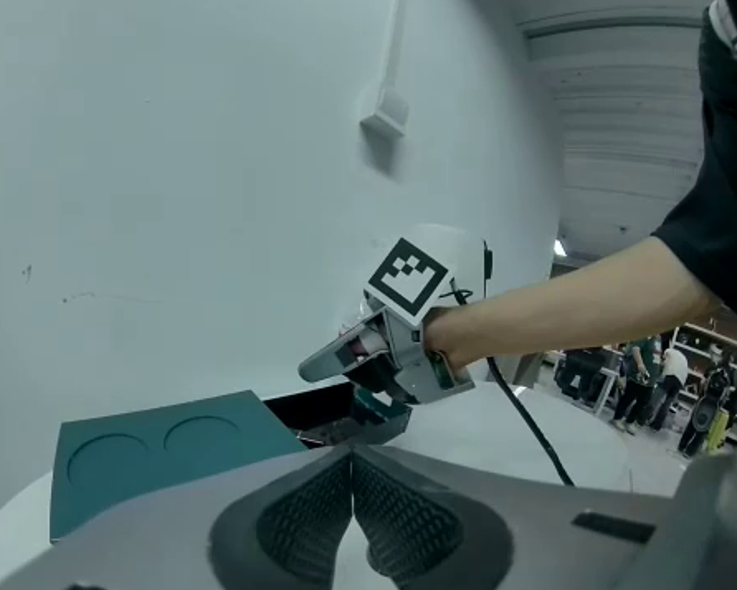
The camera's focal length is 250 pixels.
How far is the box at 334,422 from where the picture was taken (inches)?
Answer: approx. 16.4 inches
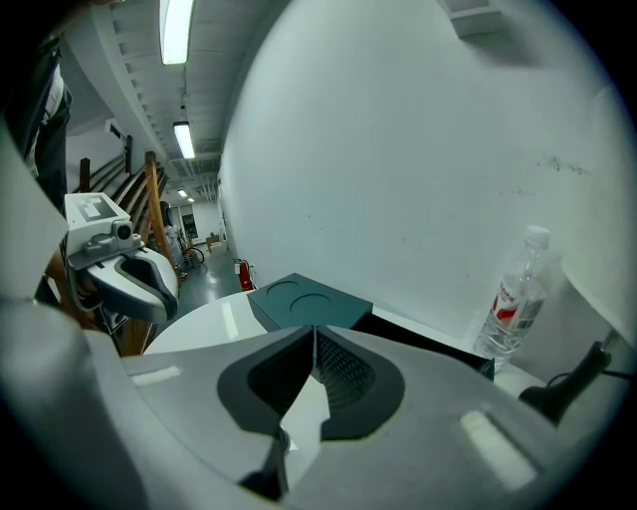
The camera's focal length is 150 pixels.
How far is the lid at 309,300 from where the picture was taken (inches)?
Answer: approx. 11.8 inches
